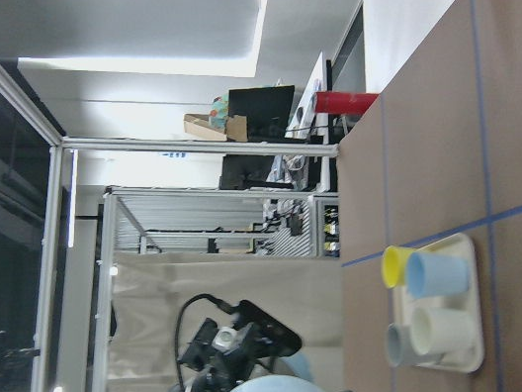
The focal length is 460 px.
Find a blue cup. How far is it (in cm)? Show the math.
Location: (434, 274)
Edge pixels: (405, 276), (467, 269)
Size in the image = sqrt((467 - 405)^2 + (276 - 269)^2) = 62 px
Real size: about 9.7 cm
Depth = focal length * real size / size in the image = 460 * 9.7 / 62 = 72.0 cm
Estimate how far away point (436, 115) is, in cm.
86.3
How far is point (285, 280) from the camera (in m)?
2.00
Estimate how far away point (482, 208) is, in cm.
71.0
